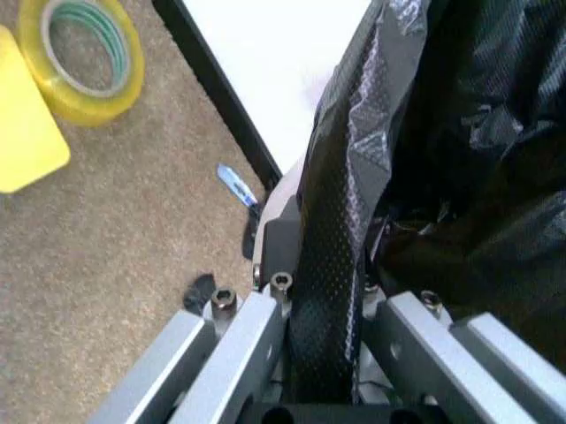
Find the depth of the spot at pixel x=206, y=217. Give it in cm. 48.2 centimeters
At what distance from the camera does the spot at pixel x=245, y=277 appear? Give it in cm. 53.9 centimeters
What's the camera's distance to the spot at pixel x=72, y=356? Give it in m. 0.333 meters
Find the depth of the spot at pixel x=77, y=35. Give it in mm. 349 millimeters
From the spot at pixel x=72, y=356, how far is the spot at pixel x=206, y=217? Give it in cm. 22.6 centimeters
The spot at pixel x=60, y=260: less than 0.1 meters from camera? no
